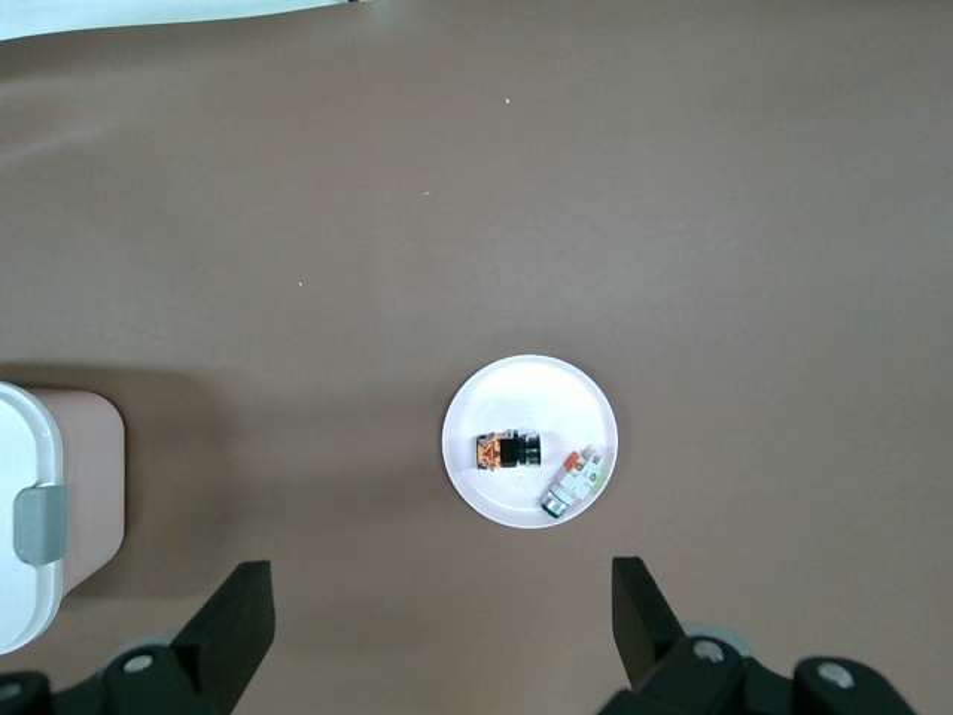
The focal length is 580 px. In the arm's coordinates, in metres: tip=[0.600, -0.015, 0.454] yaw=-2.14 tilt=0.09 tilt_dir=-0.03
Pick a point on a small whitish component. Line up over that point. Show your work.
Small whitish component: pixel (581, 472)
Where the gripper would land: (486, 399)
Gap right in the image ≈ 0.097 m
Gap up in the image ≈ -0.074 m
Image right, in the arm's axes = (cos(yaw), sin(yaw)) = (cos(-2.14), sin(-2.14)) = (-0.539, -0.842)
Image up, in the arm's axes = (-sin(yaw), cos(yaw)) = (0.842, -0.539)
Move = gap right × image right + gap up × image up = 0.097 × (-0.539, -0.842) + (-0.074) × (0.842, -0.539) = (-0.115, -0.042) m
Goal = tip + move = (0.600, -0.015) + (-0.115, -0.042) = (0.485, -0.057) m
Distance to move = √((-0.115)² + (-0.042)²) = 0.122 m
Lined up to begin with (within 0.02 m)? 0.122 ≥ 0.02, so no
